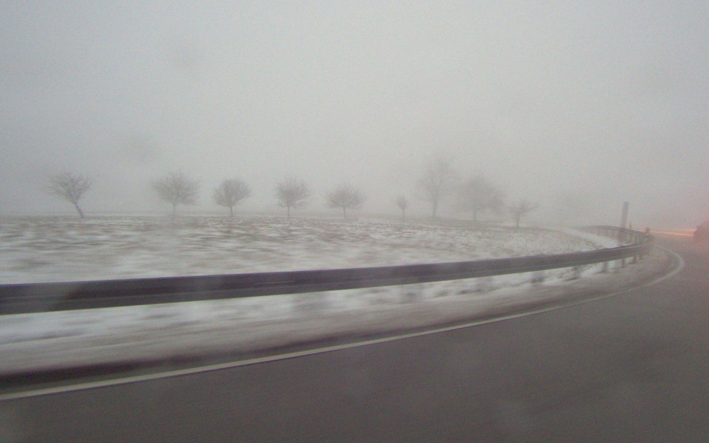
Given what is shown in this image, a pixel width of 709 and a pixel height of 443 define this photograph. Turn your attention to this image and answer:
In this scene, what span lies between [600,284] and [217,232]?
17.6 m

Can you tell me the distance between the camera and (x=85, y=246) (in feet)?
46.2

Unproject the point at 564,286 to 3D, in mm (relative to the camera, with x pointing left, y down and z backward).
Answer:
(-4597, 1357, -9230)

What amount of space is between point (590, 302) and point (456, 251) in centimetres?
1062

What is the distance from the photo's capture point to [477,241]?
24298 millimetres

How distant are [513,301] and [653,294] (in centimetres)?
378

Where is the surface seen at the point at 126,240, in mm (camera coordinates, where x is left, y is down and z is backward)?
(7965, 635, -14901)

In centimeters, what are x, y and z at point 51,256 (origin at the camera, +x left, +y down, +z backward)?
(769, 85, -1088)

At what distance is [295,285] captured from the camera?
5.93 meters

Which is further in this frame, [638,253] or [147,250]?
[638,253]

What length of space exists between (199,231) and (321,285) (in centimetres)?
1772

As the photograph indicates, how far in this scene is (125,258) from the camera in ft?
37.0

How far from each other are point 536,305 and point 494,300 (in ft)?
2.67

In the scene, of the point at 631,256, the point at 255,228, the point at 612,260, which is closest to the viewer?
the point at 612,260

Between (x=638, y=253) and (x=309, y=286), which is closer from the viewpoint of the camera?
(x=309, y=286)

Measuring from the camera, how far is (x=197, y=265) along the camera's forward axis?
35.7ft

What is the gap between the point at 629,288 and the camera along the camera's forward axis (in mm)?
9592

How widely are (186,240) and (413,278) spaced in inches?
522

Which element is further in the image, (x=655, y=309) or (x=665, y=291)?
(x=665, y=291)

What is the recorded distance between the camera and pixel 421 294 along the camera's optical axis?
35.7 ft

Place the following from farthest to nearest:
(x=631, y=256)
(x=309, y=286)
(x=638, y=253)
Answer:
(x=638, y=253) > (x=631, y=256) > (x=309, y=286)

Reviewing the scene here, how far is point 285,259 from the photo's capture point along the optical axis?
13.1 meters

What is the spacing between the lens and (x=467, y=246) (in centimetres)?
2112
